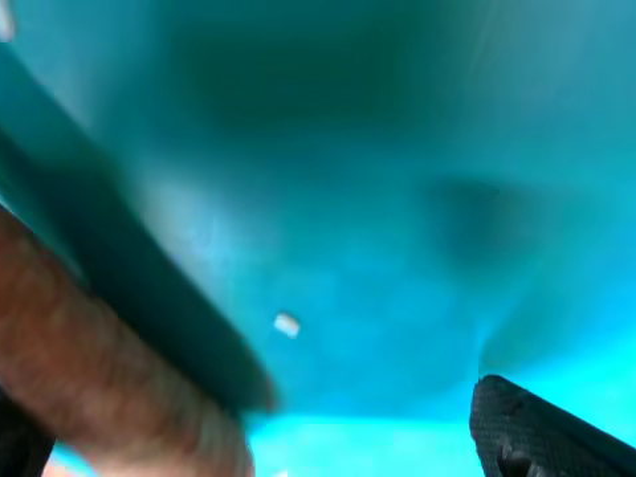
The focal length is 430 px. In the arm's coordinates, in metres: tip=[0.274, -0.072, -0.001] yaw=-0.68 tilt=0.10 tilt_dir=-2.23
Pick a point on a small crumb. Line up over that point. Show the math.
Small crumb: at (288, 325)
Spot straight below the gripper: (263, 364)
Error right in the picture ≈ 0.006 m
Error up in the picture ≈ 0.013 m
Picture right, in the arm's axes = (cos(yaw), sin(yaw)) = (cos(-0.68), sin(-0.68)) = (0.778, -0.629)
Picture up, in the arm's axes = (-sin(yaw), cos(yaw)) = (0.629, 0.778)
Move = error right × picture right + error up × picture up = 0.006 × (0.778, -0.629) + 0.013 × (0.629, 0.778) = (0.013, 0.006) m
Target = tip + move = (0.274, -0.072) + (0.013, 0.006) = (0.287, -0.066) m
Length of the move = √(0.013² + 0.006²) = 0.014 m
Already lined up (within 0.02 m)? 0.014 < 0.02, so yes
